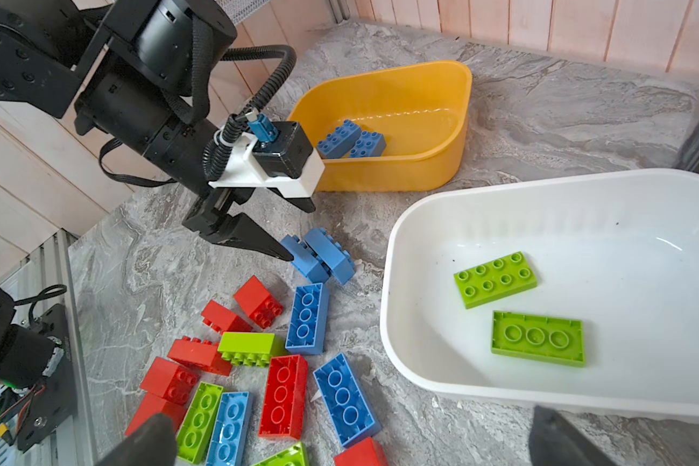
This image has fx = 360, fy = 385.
Prompt: quick one: does the on-edge blue brick seen at (237, 403) move right or left to get to the white container seen at (656, 255)?
Response: Right

Prompt: Vertically in the frame, which direction is the on-edge blue brick seen at (237, 403) from the white container seen at (656, 255): down or up?
Response: Down

